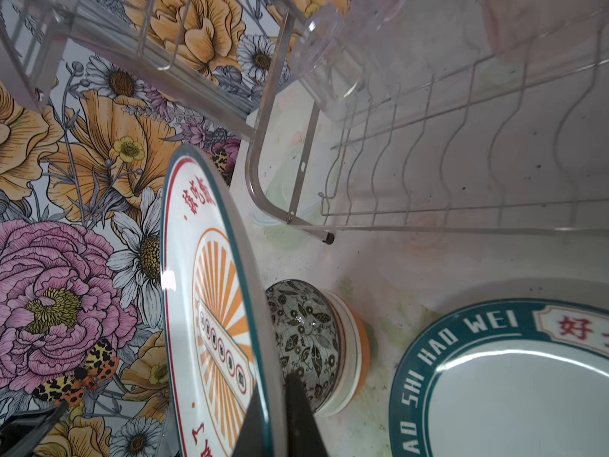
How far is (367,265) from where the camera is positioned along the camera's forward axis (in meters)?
0.318

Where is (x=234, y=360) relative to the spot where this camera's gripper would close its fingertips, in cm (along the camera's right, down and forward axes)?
(-2.8, 1.4, 4.5)

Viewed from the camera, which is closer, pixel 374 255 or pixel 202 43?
pixel 374 255

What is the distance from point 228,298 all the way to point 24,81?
0.162m

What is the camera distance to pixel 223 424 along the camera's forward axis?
0.487 feet

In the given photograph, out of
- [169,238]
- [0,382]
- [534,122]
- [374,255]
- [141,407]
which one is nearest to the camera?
[169,238]

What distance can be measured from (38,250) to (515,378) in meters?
0.768

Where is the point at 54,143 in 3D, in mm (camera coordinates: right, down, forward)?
(-535, -172, 501)

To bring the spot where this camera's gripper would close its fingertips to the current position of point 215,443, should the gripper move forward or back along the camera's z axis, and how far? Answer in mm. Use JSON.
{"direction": "forward", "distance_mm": 64}

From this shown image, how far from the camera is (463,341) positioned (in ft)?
0.721

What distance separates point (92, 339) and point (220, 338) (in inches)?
24.10

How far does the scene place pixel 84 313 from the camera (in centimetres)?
52.6

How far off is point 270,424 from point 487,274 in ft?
0.777

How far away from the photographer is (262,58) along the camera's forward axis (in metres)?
0.605

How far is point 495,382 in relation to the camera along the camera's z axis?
209mm

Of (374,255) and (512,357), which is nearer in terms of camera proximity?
(512,357)

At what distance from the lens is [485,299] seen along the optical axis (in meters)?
0.229

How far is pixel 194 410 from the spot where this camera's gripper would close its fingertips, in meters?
0.135

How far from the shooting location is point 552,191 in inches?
8.75

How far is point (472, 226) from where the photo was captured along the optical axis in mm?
253

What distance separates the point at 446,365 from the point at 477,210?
0.132 m

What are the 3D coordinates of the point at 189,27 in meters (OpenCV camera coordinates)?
(-0.253, -0.409, 0.555)

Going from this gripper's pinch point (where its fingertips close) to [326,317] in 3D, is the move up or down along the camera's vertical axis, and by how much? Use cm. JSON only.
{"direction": "down", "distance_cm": 3.3}

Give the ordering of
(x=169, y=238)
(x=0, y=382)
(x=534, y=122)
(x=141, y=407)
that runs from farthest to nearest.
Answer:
(x=141, y=407) → (x=0, y=382) → (x=534, y=122) → (x=169, y=238)

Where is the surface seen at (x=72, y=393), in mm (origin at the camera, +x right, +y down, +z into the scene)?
(-526, 349, 507)

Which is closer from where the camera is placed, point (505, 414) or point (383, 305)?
point (505, 414)

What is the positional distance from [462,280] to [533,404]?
91 mm
